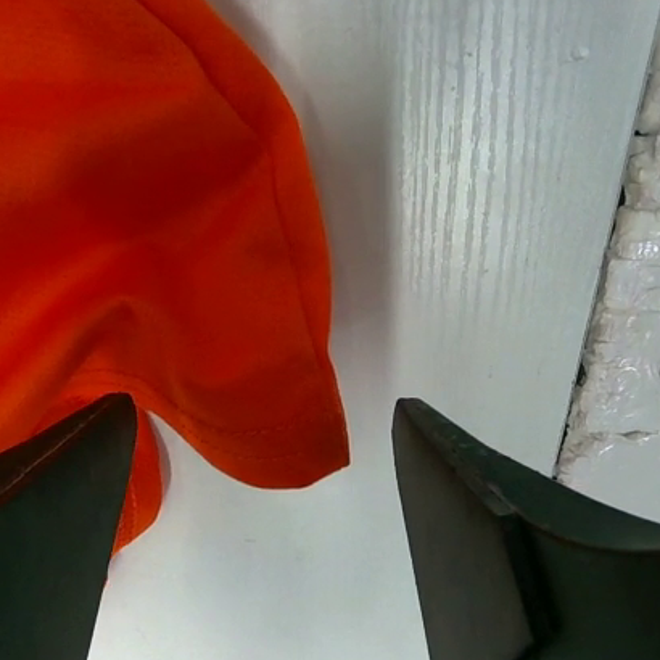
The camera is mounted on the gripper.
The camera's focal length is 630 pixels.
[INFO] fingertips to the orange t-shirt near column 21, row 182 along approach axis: 25 millimeters.
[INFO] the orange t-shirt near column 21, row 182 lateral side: Left.
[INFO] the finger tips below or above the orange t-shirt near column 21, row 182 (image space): Below.
